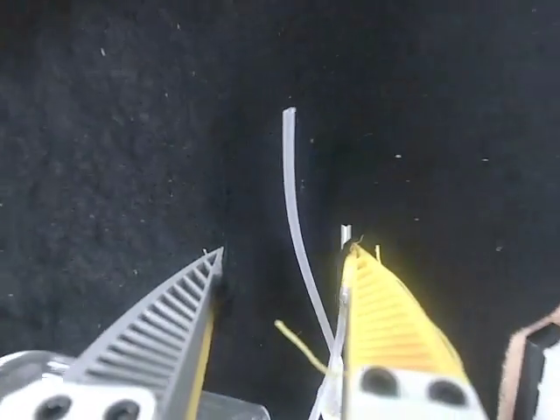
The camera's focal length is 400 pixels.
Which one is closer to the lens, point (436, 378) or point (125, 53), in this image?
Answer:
point (436, 378)
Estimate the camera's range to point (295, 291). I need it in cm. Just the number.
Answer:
15.9
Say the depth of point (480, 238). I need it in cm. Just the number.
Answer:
16.1
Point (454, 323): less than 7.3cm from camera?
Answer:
no
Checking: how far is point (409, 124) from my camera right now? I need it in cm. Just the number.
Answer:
15.4
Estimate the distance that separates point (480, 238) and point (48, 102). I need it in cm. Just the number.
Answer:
17.4
